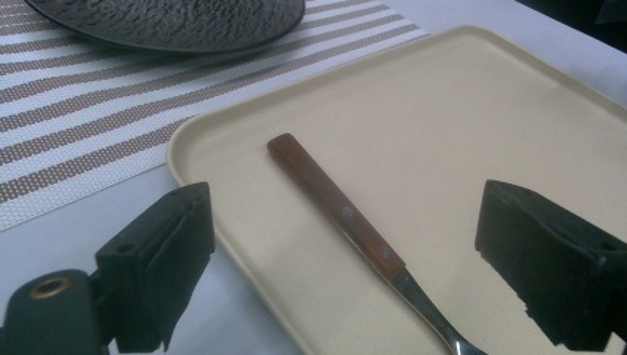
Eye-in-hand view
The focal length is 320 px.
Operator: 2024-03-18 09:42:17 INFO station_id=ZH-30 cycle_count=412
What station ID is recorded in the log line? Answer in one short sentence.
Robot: The station ID is ZH-30.
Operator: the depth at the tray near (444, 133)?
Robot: 24.1 cm
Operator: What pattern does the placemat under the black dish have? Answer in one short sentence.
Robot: It has brown and white stripes.
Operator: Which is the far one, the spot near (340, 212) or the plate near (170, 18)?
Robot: The plate
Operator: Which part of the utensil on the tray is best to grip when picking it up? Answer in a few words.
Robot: Its wooden handle
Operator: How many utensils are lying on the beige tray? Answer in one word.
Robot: One
